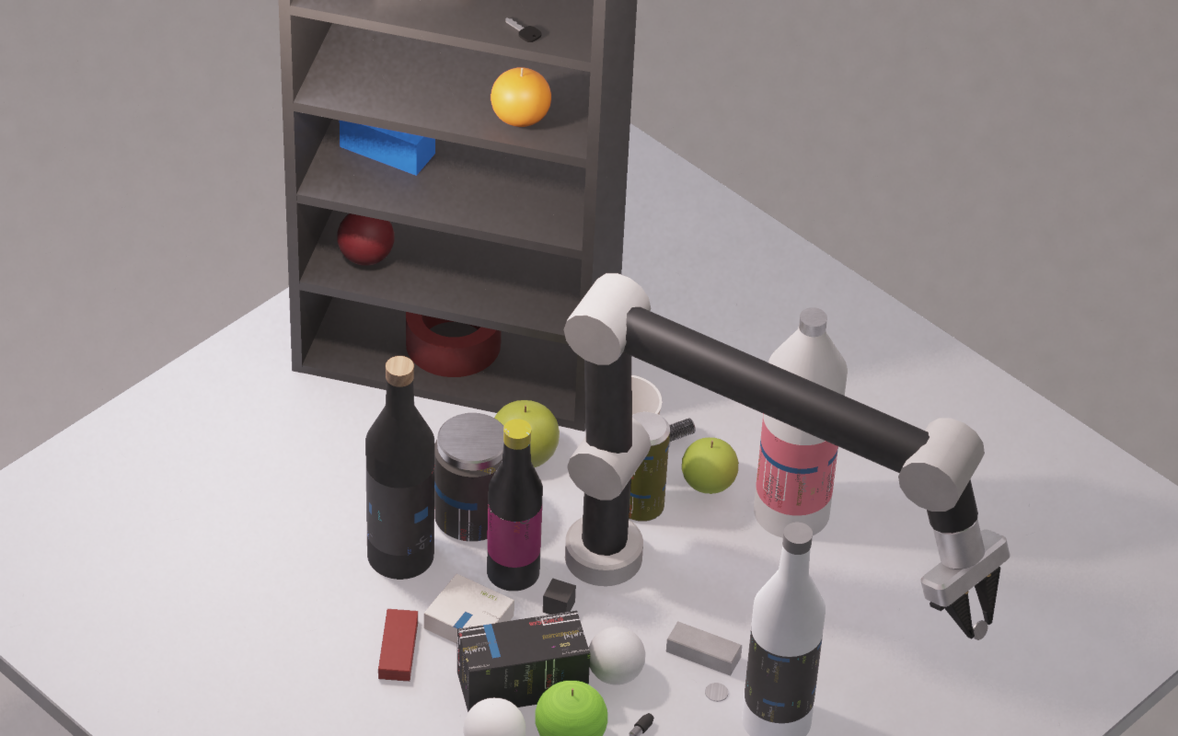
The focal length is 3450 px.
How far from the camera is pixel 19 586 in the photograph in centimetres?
385.4

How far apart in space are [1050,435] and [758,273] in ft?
1.408

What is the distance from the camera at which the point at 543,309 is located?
3.985 m

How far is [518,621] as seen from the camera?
3746 mm

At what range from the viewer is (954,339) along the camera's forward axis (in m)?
4.188

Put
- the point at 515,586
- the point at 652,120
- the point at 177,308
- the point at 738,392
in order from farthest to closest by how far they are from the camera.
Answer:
the point at 652,120, the point at 177,308, the point at 515,586, the point at 738,392

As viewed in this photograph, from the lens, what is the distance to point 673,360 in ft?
11.862

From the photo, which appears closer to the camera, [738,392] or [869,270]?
[738,392]

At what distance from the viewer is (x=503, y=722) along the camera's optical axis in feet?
12.007

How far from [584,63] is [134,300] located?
1908mm

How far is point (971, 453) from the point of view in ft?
11.705

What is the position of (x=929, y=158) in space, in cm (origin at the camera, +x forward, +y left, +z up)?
(573.3, -56.7, 34.8)

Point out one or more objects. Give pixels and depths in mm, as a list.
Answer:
- key (525,31): 3693 mm
- box (466,608): 3818 mm

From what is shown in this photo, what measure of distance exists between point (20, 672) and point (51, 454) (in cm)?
32.8

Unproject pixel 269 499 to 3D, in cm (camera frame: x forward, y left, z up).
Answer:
(396.2, 36.7, -15.1)

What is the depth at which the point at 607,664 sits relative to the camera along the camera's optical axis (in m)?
3.741

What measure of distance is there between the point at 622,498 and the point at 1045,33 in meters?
2.404

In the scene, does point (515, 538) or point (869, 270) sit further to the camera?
point (869, 270)
